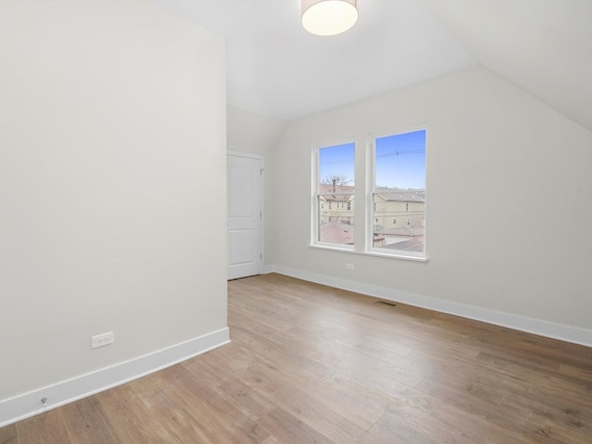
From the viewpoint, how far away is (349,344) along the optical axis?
8.78 ft

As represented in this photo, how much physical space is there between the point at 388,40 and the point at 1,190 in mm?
3210

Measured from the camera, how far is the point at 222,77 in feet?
8.54

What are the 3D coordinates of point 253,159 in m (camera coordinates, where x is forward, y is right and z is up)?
(5.25, -0.78, 1.14)

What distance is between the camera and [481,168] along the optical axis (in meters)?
3.18

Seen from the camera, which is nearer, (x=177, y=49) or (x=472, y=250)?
(x=177, y=49)

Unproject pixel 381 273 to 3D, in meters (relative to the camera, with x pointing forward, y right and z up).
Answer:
(4.04, 1.19, -0.73)

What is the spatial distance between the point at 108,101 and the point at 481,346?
3618 mm

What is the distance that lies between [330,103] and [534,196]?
2783 mm

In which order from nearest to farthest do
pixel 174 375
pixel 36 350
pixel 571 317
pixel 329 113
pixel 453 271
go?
1. pixel 36 350
2. pixel 174 375
3. pixel 571 317
4. pixel 453 271
5. pixel 329 113

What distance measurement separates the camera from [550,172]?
2.79m

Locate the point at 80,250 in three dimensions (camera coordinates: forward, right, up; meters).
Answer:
(1.91, -1.44, -0.19)

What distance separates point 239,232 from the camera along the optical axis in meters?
5.12

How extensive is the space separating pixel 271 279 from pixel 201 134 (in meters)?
3.13

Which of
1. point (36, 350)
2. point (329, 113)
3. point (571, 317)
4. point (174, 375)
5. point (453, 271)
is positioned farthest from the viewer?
point (329, 113)

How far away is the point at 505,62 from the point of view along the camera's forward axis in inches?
91.8

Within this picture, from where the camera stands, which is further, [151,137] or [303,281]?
[303,281]

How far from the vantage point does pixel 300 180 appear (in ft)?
16.6

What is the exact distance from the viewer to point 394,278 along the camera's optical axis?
3898 millimetres

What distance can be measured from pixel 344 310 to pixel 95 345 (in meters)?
2.53

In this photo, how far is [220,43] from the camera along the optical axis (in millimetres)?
2593

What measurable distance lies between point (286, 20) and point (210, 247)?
6.90 feet
